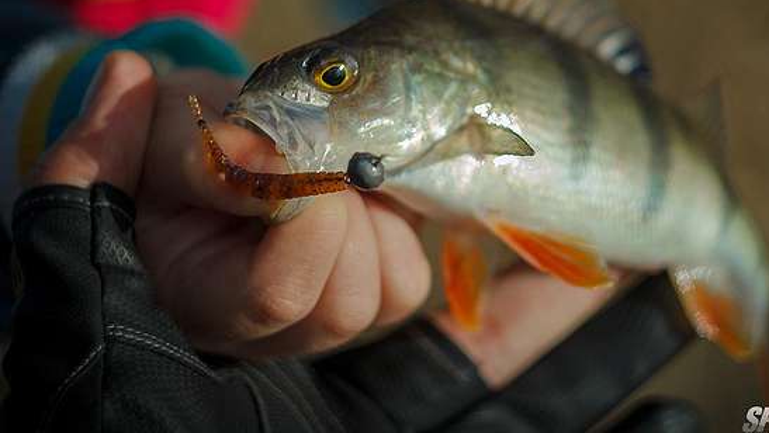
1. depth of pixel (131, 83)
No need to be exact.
345 mm.
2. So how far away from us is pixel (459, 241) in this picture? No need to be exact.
364 mm.
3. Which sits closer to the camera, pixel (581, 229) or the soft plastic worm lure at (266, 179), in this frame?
The soft plastic worm lure at (266, 179).
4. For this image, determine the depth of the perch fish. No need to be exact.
342 mm.
